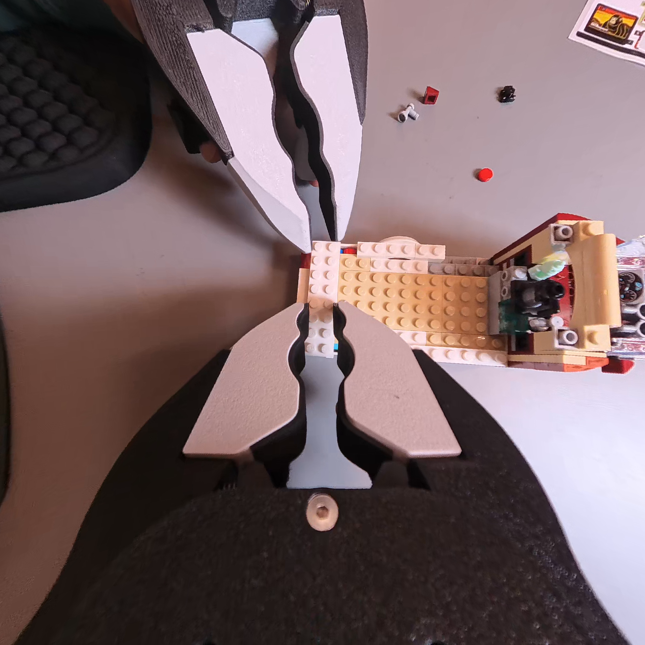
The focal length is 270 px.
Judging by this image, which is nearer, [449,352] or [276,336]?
[276,336]

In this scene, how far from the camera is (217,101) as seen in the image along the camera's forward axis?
0.107m

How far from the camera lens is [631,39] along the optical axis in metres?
0.180

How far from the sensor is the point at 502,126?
17.9cm

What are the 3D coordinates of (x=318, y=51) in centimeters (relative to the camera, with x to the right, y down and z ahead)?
(-0.2, -11.7, 11.7)

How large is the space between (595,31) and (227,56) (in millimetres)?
253

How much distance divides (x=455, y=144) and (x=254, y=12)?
0.442ft

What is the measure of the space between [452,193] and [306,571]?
201mm

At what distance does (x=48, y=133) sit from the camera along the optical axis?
0.177m

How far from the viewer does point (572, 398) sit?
155 millimetres

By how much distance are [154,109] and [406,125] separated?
182mm

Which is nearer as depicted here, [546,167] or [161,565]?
[161,565]

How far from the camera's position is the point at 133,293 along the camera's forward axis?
18.1 cm

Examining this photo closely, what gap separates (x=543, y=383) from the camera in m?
0.157

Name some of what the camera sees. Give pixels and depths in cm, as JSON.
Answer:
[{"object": "printed sheet", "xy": [610, 31], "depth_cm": 18.2}, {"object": "dark cushion", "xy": [52, 122], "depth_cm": 17.9}]

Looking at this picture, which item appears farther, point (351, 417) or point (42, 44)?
point (42, 44)

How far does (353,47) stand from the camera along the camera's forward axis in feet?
0.400

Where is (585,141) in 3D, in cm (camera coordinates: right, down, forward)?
(16.9, -11.7, 17.4)
